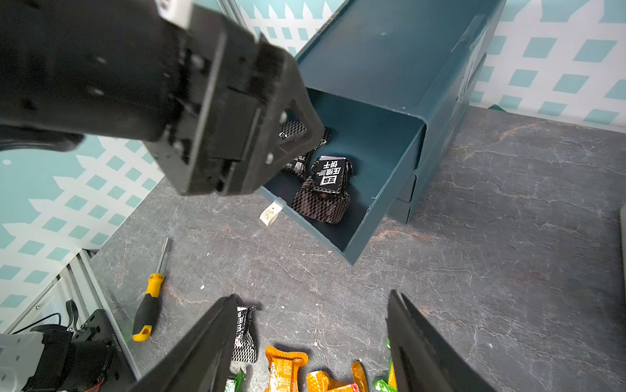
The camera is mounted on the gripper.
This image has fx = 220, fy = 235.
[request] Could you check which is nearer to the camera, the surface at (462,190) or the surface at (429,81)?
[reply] surface at (429,81)
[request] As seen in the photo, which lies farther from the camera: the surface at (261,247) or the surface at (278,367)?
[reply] surface at (261,247)
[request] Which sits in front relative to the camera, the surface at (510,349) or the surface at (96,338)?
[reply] surface at (510,349)
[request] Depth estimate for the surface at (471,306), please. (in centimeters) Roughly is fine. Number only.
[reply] 29
